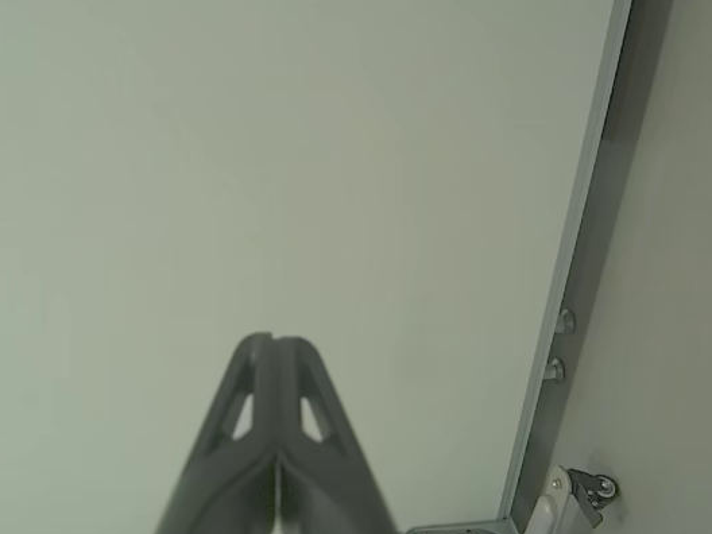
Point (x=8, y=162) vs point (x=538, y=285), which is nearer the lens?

point (x=8, y=162)

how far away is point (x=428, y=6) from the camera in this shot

72.9 cm

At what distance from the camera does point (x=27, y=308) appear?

78.7 cm

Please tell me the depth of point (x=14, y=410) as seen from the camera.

85.3 cm

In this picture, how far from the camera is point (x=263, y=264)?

83.1 cm

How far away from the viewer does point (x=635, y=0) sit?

85.3 cm

